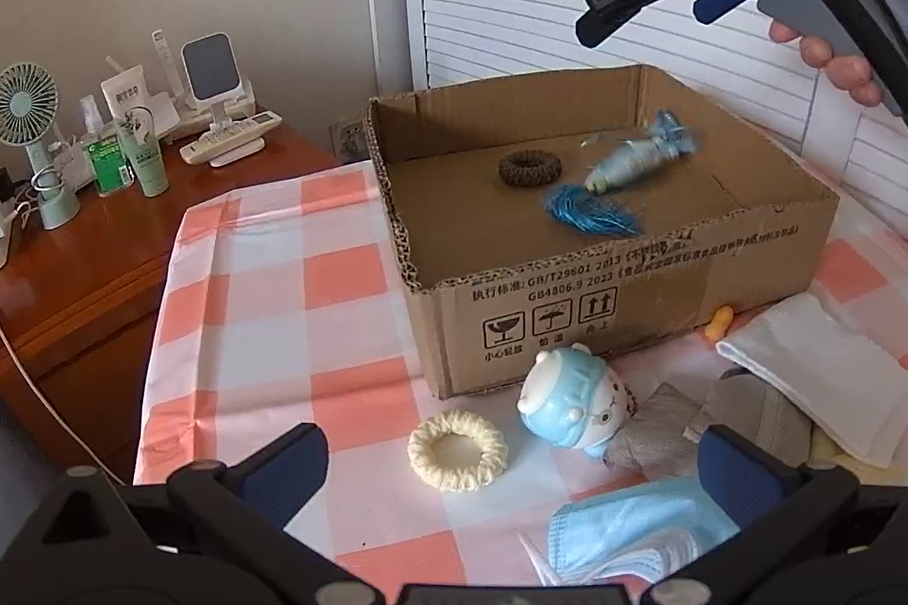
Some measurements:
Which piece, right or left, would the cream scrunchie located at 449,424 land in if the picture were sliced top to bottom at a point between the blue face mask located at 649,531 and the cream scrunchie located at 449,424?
left
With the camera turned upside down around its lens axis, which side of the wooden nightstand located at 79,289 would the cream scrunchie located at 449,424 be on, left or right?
left
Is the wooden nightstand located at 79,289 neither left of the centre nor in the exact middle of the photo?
no
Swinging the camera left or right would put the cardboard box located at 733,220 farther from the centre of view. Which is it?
left
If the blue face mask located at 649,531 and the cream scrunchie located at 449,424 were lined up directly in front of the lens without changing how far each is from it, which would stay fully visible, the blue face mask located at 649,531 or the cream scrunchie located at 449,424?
the blue face mask
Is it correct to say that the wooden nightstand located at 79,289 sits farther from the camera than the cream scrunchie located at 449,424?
yes
